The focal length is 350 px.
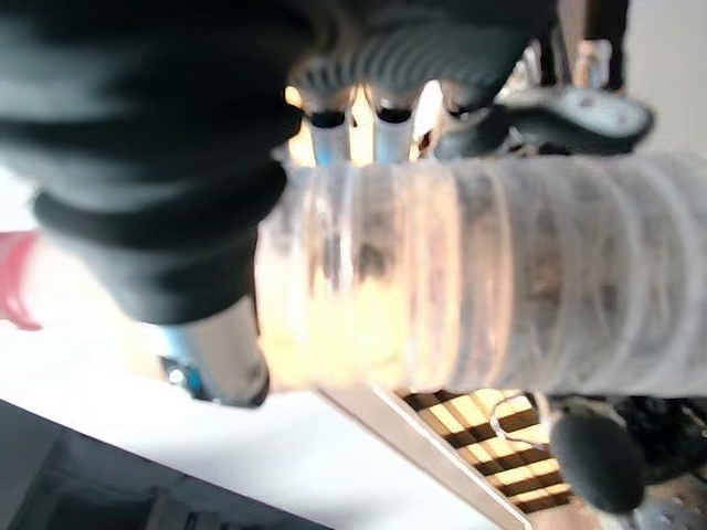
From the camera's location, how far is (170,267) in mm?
60

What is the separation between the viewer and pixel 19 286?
106mm

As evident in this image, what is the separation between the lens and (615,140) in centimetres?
10.0

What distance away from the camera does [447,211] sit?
0.086 metres

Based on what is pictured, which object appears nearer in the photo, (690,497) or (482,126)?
(482,126)

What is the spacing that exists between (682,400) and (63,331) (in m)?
0.263

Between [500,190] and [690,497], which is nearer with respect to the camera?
[500,190]

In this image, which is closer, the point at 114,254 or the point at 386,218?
the point at 114,254

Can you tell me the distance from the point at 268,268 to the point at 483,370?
62 mm

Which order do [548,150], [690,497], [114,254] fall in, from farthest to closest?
[690,497] > [548,150] > [114,254]

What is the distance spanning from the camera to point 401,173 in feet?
0.306

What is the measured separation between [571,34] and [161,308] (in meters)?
0.184

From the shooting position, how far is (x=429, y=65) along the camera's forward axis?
2.81 inches

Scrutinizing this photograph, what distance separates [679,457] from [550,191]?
0.616 feet

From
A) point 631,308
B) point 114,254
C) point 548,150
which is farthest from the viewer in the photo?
point 548,150

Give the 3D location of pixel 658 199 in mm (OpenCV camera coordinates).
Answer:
(75, -19, 81)

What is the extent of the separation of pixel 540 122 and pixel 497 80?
41mm

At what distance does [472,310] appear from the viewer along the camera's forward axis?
8.5cm

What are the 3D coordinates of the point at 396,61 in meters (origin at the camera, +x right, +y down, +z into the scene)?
(0.012, -0.044, 0.069)

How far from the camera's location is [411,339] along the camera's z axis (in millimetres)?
90

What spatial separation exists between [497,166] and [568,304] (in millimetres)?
39

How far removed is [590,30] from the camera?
0.469ft

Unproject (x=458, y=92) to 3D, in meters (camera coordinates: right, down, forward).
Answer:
(0.031, -0.048, 0.089)
